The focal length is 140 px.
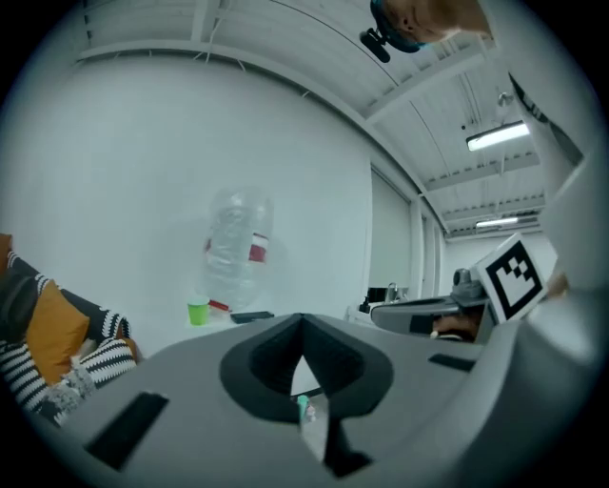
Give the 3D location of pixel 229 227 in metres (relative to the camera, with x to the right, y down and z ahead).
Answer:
(-0.256, -0.058, 0.461)

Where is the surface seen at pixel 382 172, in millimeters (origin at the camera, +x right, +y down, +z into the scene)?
(1141, -1057, 1825)

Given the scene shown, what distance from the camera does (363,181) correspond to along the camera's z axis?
4.404 ft

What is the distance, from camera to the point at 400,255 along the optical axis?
1.983 metres

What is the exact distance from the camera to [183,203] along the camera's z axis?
0.588 m

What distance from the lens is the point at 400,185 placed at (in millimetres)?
2029

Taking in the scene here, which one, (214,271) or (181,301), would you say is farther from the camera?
(181,301)

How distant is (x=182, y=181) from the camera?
0.585 meters

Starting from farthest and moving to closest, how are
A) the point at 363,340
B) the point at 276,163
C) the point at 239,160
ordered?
the point at 276,163 > the point at 239,160 > the point at 363,340

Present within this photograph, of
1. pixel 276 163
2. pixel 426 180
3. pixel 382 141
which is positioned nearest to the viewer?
pixel 276 163

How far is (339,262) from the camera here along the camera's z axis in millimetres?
1056

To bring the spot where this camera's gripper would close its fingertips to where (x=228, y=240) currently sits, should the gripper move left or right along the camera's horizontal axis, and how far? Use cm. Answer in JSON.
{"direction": "left", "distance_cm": 26.4}

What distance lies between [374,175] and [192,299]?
7.368 ft

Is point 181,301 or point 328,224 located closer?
point 181,301

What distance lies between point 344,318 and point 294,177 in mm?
1123

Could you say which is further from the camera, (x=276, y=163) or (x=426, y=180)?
(x=426, y=180)

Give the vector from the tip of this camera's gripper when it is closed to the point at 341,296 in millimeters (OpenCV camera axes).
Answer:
(273, 349, 928)

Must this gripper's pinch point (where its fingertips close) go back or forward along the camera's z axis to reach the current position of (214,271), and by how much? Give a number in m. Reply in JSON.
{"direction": "forward", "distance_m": 0.323}

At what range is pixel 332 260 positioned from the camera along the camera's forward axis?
40.35 inches

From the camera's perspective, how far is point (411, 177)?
190.1 centimetres

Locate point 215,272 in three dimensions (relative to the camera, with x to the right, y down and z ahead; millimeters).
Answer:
(-298, 94, 433)

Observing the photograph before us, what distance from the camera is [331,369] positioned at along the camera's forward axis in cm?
7.1

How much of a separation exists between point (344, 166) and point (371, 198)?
1.440 ft

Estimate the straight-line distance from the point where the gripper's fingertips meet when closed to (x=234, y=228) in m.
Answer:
0.447

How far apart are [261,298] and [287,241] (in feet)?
1.199

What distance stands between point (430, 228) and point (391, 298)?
9.263ft

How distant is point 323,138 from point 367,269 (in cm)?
125.3
